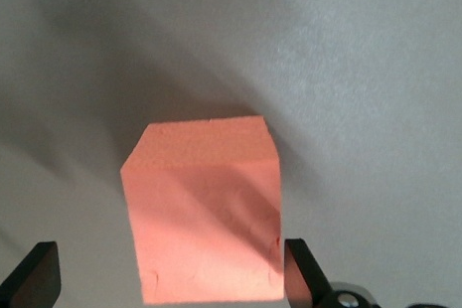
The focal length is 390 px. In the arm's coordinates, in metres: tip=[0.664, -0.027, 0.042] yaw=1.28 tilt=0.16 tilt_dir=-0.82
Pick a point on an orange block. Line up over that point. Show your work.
Orange block: at (201, 179)
Going straight down, the gripper lands at: (172, 256)
Gap right in the image ~ 0.013 m
Gap up in the image ~ 0.041 m
Image right, in the arm's axes = (cos(yaw), sin(yaw)) = (cos(1.28), sin(1.28)) = (0.287, 0.958)
Image up, in the arm's axes = (-sin(yaw), cos(yaw)) = (-0.958, 0.287)
Move = gap right * image right + gap up * image up = 0.013 * (0.287, 0.958) + 0.041 * (-0.958, 0.287) = (-0.036, 0.024) m
Target = tip + move = (0.664, -0.027) + (-0.036, 0.024) = (0.628, -0.003) m
Length of the move = sqrt((-0.036)**2 + 0.024**2) = 0.043 m
Already lined up (within 0.02 m)? 0.043 >= 0.02, so no
